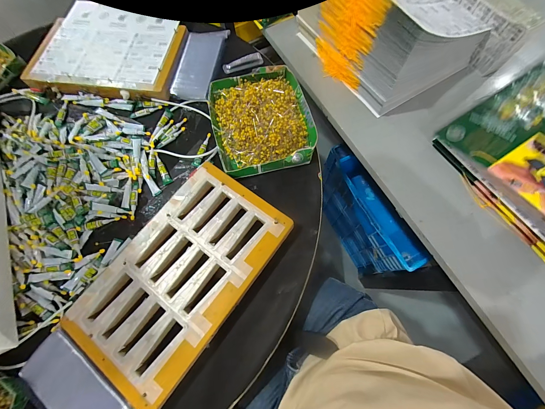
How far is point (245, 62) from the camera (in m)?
0.633
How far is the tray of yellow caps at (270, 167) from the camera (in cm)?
54.9
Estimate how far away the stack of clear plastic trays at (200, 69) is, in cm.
63.5
